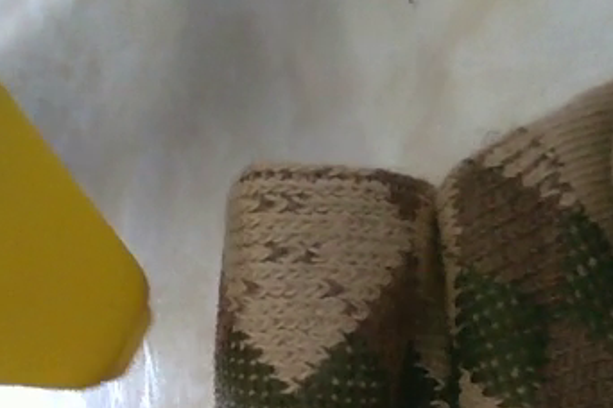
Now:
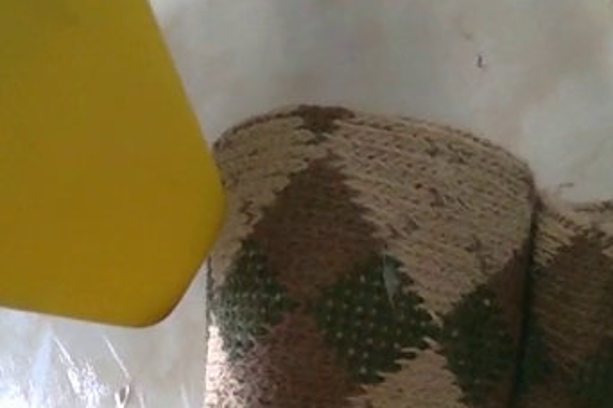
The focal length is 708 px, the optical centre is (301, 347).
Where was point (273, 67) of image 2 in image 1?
[217, 12]
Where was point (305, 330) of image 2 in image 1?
moved
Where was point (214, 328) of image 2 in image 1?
moved
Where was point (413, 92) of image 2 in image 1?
[348, 33]
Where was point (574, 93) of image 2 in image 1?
[502, 27]
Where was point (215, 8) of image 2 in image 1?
out of view
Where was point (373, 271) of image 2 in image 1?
moved
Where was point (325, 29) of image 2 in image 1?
out of view
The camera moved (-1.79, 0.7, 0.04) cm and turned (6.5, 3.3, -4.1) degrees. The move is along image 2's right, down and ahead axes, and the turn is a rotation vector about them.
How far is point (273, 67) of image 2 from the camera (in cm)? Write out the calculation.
In image 1: (217, 12)
Lens distortion: small
Corrected for the turn = (217, 12) rotated by (-6.5, -3.3, 4.1) degrees = (201, 97)
Shift in x = 201 - 273 = -72 px
Pixels from centre = 201 - 301 = -100 px
Depth = (focal length · move right - pixels from centre · move ahead) / shift = (708 · (-1.79) - (-100) · 0.04) / (-72) = (-1267.32 - (-4)) / (-72) = -1263.32 / (-72) = 17.5 cm
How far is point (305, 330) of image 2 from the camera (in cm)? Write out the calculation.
In image 1: it moved, so can't triangulate
Depth ≈ 8.3 cm
